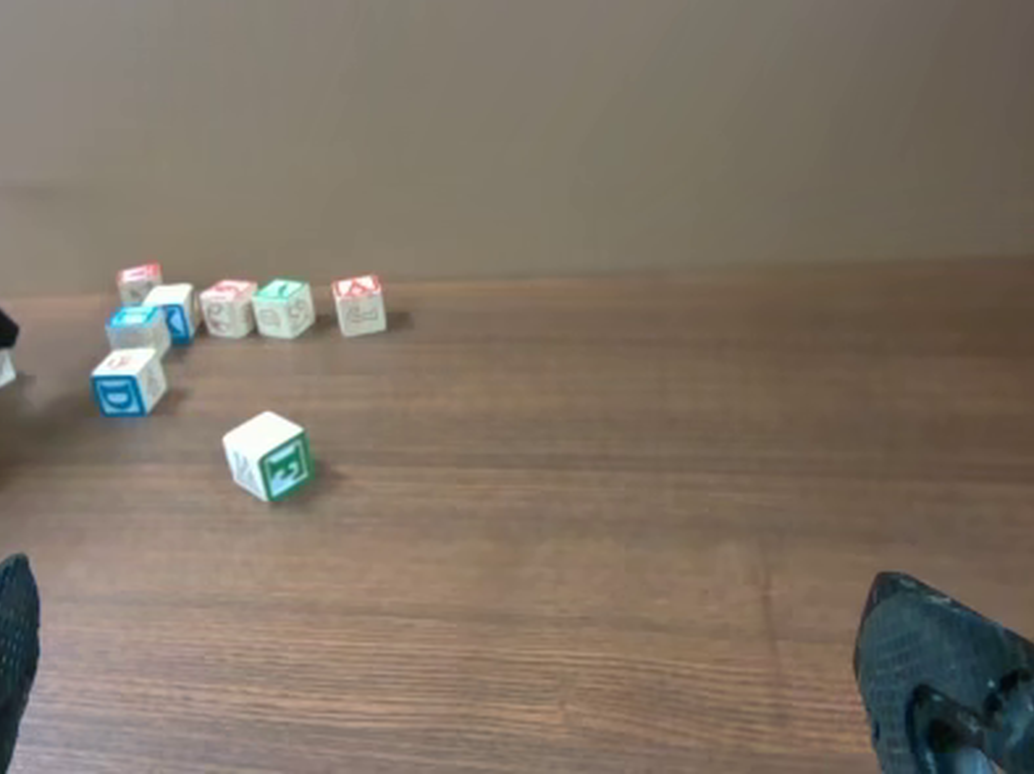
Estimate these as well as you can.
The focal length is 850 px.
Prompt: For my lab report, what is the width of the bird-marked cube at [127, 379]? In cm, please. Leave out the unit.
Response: 4.0

